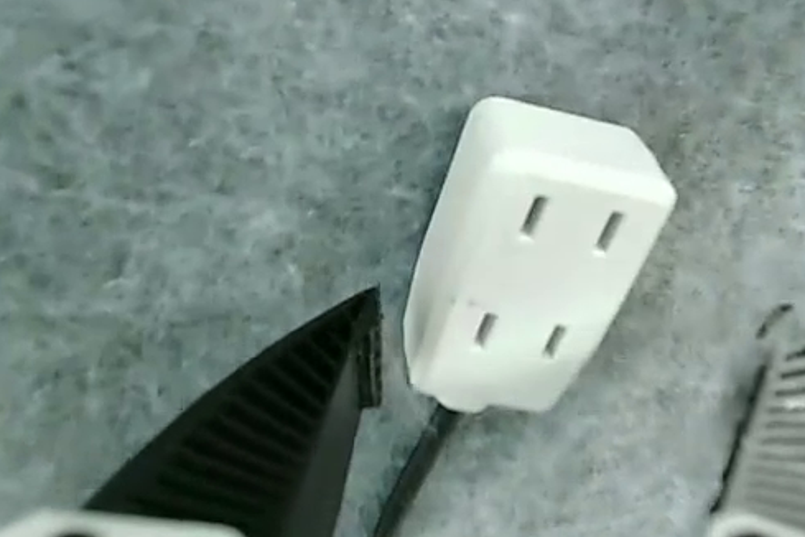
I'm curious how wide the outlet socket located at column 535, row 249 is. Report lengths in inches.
1.3
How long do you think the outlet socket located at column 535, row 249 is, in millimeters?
51
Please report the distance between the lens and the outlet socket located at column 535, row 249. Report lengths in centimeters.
10.8
